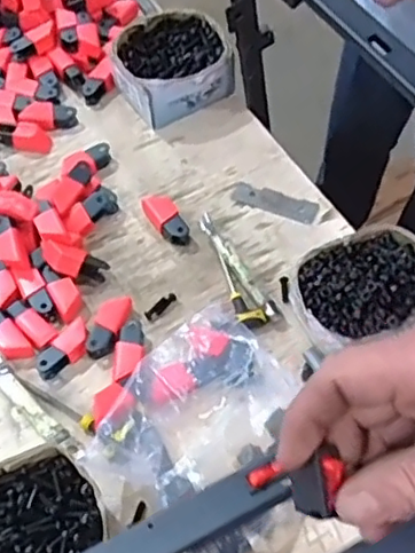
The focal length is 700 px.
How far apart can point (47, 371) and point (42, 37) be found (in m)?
0.58

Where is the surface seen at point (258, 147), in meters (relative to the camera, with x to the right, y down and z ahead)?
(0.072, -0.186, 1.034)

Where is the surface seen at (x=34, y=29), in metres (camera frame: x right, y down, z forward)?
(-0.275, -0.392, 1.121)

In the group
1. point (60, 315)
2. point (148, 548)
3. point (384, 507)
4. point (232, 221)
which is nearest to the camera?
point (384, 507)

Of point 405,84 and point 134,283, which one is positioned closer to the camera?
point 405,84

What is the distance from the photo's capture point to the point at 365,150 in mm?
1503

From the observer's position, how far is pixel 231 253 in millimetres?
897

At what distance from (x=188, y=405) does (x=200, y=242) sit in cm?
24.7

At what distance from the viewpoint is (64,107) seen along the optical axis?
42.01 inches

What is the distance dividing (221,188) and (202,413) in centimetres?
34.5

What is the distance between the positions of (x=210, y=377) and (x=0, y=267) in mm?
316

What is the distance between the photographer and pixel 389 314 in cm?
77.0

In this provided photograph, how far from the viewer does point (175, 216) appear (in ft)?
3.04

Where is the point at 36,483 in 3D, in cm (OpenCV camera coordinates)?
(-17.0, 20.6, 66.6)

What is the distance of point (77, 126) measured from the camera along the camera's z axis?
1.06 metres

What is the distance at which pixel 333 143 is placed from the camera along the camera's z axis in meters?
1.50

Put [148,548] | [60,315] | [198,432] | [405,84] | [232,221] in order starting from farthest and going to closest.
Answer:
1. [232,221]
2. [60,315]
3. [198,432]
4. [405,84]
5. [148,548]

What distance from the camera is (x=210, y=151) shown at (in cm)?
103.4

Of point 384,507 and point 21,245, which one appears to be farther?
point 21,245

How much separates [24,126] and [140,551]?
2.503ft

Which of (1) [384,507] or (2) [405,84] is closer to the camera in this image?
(1) [384,507]

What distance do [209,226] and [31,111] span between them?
343mm

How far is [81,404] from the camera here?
0.79 m
